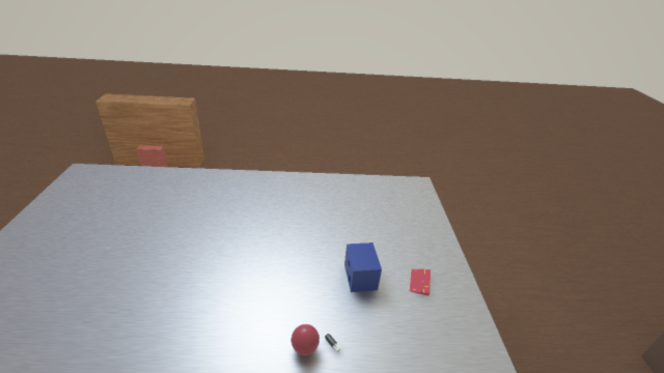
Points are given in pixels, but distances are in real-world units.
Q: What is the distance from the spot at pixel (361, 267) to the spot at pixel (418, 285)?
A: 6.7 in
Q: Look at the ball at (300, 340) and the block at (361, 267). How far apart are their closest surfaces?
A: 6.0 in
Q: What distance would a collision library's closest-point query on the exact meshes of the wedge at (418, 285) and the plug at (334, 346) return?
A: 9.4 in
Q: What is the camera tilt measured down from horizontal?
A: 34°
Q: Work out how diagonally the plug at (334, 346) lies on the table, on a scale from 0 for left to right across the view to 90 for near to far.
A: 52°
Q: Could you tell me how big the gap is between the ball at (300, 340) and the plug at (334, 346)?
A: 0.8 in
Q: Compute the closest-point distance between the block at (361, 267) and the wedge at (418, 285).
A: 3.1 in
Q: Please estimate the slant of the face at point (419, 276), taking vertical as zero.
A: 75°
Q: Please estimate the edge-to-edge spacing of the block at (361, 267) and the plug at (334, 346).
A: 5.2 in
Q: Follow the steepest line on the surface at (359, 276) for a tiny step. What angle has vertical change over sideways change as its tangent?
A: 89°
